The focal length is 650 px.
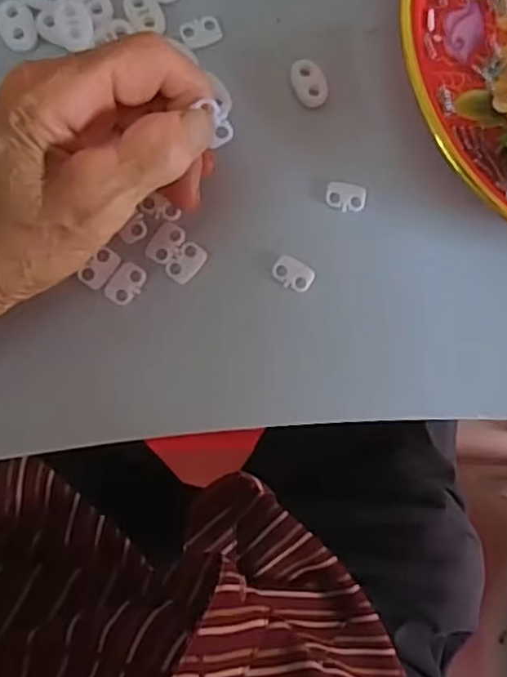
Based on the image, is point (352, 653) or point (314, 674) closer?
point (314, 674)

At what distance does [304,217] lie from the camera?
29.2 cm

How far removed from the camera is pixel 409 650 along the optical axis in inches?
16.74

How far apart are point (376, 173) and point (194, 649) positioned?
0.747 feet

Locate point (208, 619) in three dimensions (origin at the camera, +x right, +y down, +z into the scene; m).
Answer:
(-0.019, 0.127, 0.314)

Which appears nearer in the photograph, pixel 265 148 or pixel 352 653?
pixel 265 148

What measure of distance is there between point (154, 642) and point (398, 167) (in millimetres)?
247

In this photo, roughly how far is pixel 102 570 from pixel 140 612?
0.244 feet

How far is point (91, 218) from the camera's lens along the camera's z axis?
0.22 m

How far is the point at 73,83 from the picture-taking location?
8.39 inches

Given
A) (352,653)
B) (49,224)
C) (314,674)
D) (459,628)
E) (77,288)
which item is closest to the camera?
(49,224)

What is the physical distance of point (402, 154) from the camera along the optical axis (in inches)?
11.51

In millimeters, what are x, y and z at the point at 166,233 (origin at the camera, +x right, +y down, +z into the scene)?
(-37, -47, 288)

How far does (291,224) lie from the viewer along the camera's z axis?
292 mm

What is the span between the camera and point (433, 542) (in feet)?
1.49

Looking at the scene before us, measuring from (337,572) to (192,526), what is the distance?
9.6cm

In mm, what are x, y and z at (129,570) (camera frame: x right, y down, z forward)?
(-70, 133, 402)

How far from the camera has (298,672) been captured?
1.052 feet

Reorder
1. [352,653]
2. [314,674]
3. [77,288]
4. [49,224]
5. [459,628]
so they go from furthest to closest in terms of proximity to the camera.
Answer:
[459,628] → [352,653] → [314,674] → [77,288] → [49,224]

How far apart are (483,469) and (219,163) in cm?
76.3

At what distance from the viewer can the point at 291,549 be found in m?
0.42

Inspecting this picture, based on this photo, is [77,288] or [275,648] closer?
[77,288]

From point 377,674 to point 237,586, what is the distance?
134 millimetres
